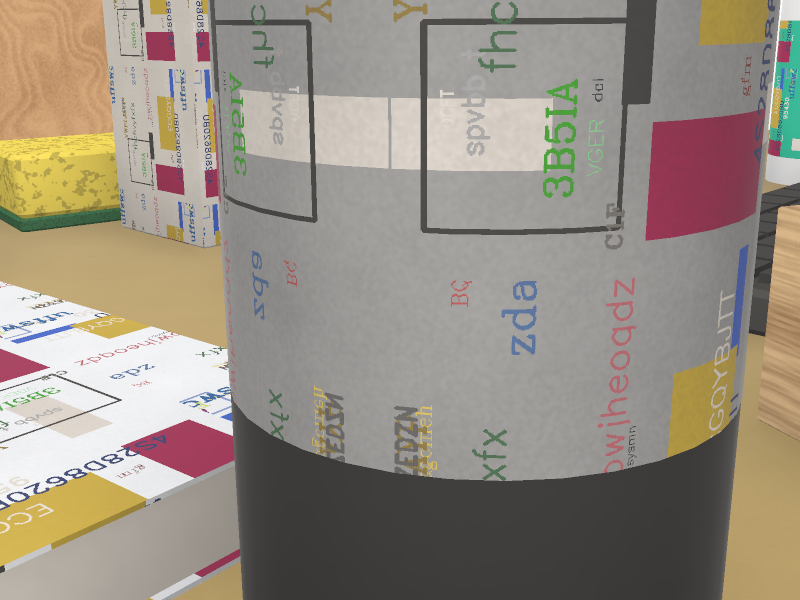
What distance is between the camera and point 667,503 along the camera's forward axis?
12.2cm

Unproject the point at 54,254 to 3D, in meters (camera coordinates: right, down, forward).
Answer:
(-0.140, -0.019, 0.399)

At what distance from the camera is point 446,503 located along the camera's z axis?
0.116 meters

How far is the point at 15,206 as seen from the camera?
43.9 centimetres

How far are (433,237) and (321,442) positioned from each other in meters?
0.031

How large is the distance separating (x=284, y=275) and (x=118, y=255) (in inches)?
11.64

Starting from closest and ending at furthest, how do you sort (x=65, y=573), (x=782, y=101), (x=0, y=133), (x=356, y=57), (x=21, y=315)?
(x=356, y=57)
(x=65, y=573)
(x=21, y=315)
(x=782, y=101)
(x=0, y=133)

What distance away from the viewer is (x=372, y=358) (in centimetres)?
11.4

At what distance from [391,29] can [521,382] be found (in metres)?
0.041

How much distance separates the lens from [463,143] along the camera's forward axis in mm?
104

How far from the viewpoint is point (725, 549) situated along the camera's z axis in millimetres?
142

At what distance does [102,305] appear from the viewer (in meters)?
0.327

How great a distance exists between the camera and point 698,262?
0.115 meters

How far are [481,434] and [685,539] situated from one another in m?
0.034

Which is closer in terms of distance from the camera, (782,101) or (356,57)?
(356,57)

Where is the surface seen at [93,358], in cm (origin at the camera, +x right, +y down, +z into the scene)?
(-6.8, 1.3, 21.8)

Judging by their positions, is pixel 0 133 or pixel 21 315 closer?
pixel 21 315

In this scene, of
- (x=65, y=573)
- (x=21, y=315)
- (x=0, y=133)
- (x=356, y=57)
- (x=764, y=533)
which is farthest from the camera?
(x=0, y=133)

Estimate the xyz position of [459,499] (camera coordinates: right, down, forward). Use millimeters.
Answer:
(7, 23, 115)

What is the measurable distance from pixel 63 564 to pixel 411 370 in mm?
69

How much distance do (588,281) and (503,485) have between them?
26mm

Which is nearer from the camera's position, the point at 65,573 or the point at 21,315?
the point at 65,573

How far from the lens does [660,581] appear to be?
12.5 cm
